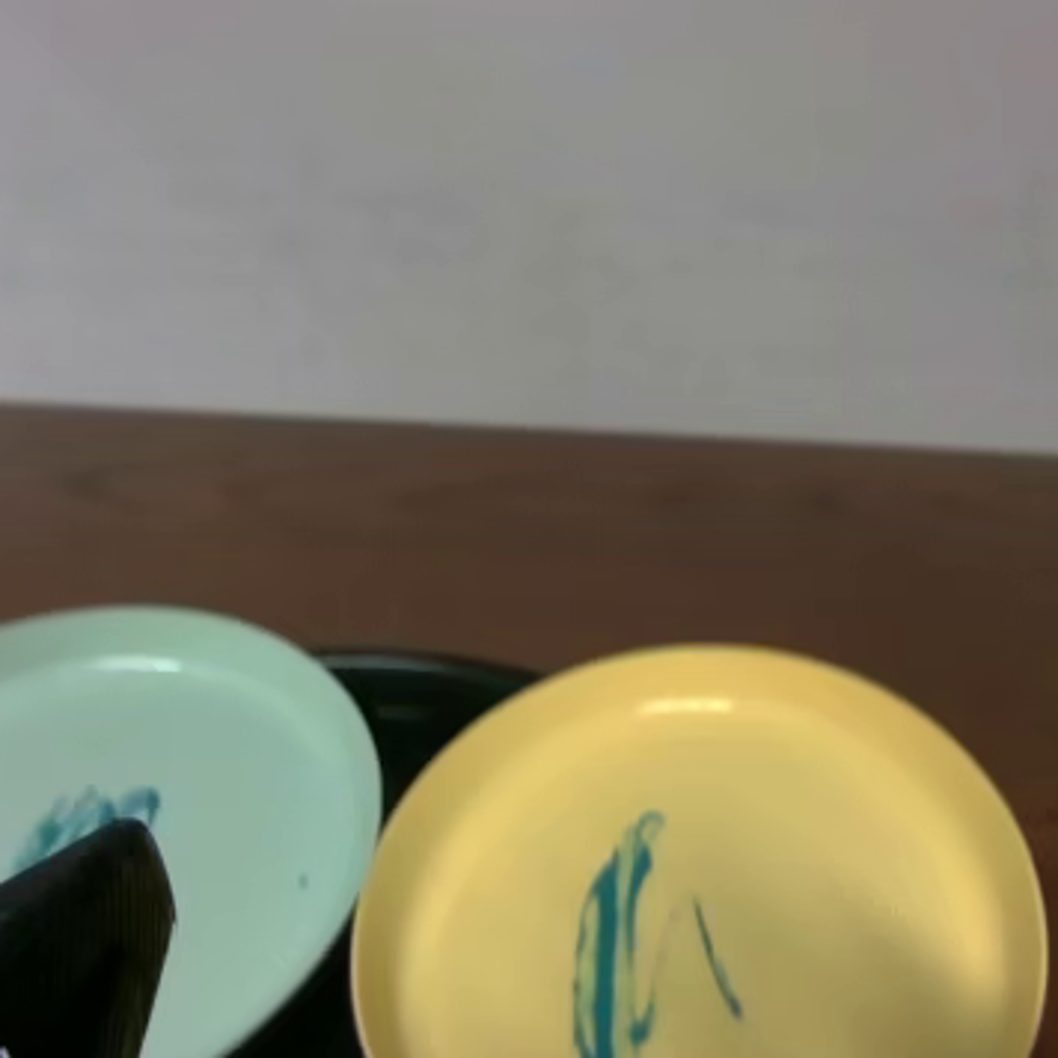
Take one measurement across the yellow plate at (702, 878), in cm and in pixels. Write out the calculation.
Real size ≈ 17.9 cm
Edges: (375, 858), (1026, 858)
Size in pixels = 1026 − 375 = 651 px
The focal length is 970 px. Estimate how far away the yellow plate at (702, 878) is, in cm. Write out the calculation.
Depth = focal length × real size ÷ size in pixels = 970 × 17.9 ÷ 651 = 26.7 cm
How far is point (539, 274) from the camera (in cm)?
57.4
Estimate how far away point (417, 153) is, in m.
0.54
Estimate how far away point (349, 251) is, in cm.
57.0
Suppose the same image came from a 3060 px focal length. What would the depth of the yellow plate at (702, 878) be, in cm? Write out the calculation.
Depth = focal length × real size ÷ size in pixels = 3060 × 17.9 ÷ 651 = 84.1 cm
